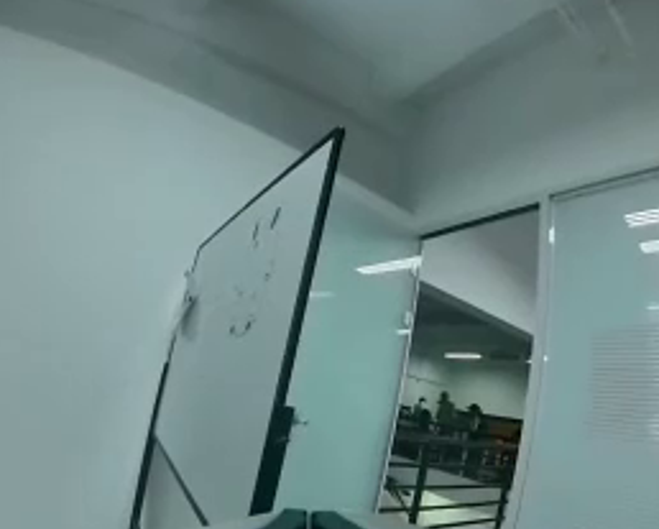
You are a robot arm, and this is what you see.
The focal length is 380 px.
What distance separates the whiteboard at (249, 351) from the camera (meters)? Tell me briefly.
The whiteboard at (249, 351) sits about 0.77 meters away.

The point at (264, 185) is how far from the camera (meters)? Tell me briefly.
Estimated at 2.10 meters.

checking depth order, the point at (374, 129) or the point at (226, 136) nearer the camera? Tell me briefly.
The point at (226, 136) is the nearer one.

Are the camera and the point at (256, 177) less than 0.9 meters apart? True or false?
False

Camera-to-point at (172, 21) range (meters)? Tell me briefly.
Around 2.09 meters.

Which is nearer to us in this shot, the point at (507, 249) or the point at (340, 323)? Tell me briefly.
Going with the point at (340, 323).

